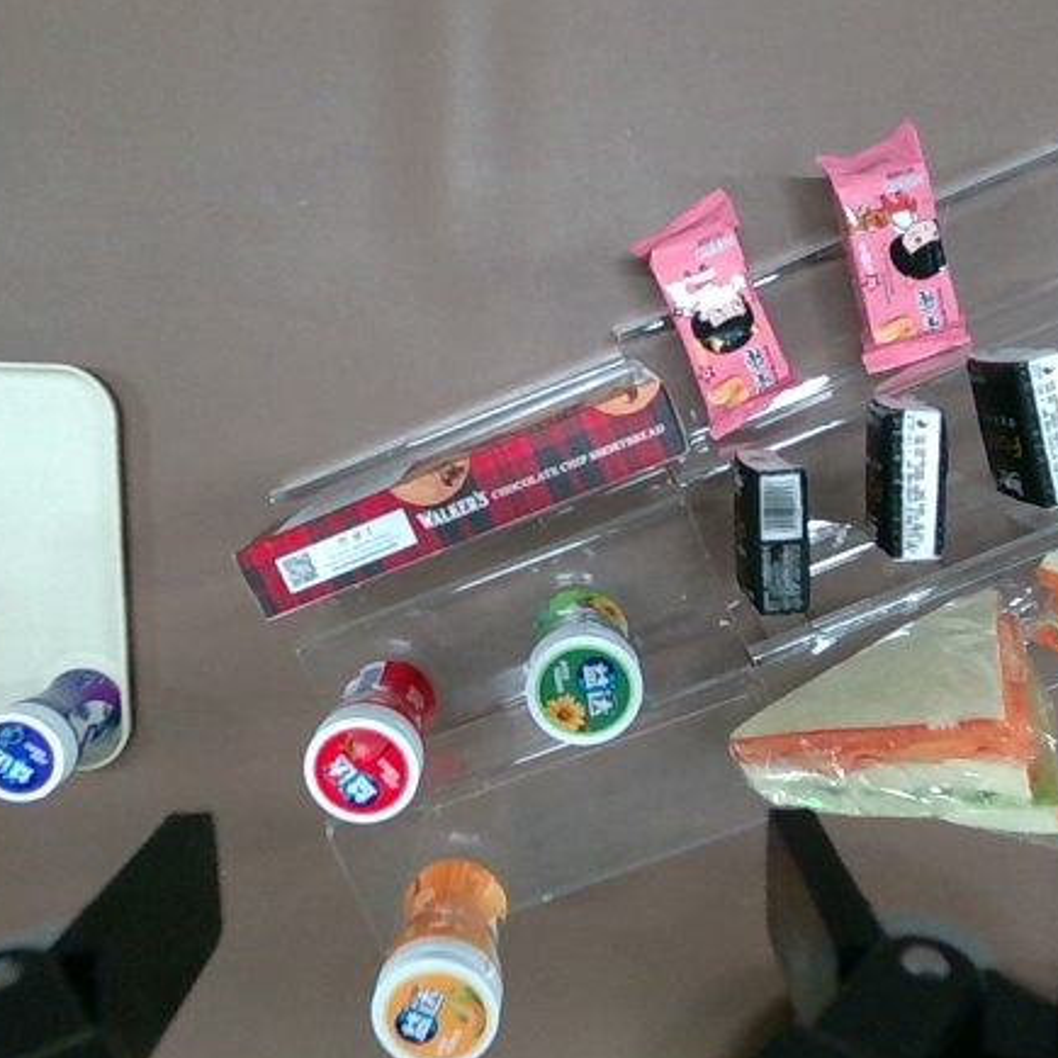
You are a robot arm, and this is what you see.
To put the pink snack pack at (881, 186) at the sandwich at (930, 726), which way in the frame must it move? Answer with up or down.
Down
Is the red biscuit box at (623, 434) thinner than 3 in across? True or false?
True
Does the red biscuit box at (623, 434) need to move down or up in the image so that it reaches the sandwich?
Down
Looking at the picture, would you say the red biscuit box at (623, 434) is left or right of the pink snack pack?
Left
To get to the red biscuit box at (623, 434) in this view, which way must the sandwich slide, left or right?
Left
